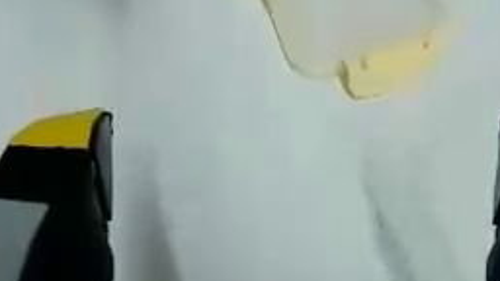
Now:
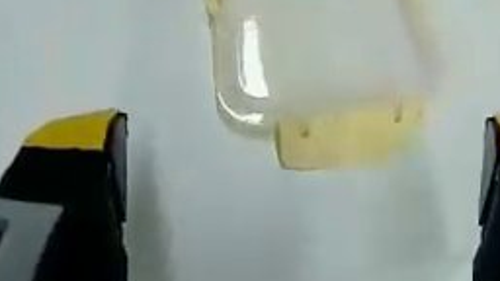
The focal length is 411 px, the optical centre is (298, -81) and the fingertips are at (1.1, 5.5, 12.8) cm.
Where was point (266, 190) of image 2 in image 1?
[337, 114]
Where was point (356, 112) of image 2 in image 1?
[393, 46]
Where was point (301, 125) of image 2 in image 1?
[361, 60]
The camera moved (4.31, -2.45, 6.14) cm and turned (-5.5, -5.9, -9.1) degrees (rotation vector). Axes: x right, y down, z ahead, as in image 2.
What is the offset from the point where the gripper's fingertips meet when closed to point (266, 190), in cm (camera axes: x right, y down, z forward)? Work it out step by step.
In image 1: (337, 114)
Lens distortion: too large to triangulate
Depth ~ 14.5 cm
Right of the camera ~ -1.3 cm
Down from the camera ~ 11.4 cm
Offset = (right, down, depth) - fingertips = (-1.3, 11.4, 14.5) - (1.1, 5.5, 12.8) = (-2.4, 5.9, 1.7) cm
Would closing now pinch that exact spot? no
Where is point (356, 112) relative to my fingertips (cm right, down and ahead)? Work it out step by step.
In image 1: (393, 46)
Lens distortion: too large to triangulate
Depth ~ 16.3 cm
Right of the camera ~ 2.5 cm
Down from the camera ~ 8.4 cm
Offset = (right, down, depth) - fingertips = (2.5, 8.4, 16.3) - (1.1, 5.5, 12.8) = (1.4, 2.9, 3.5) cm
Would closing now pinch that exact spot? no
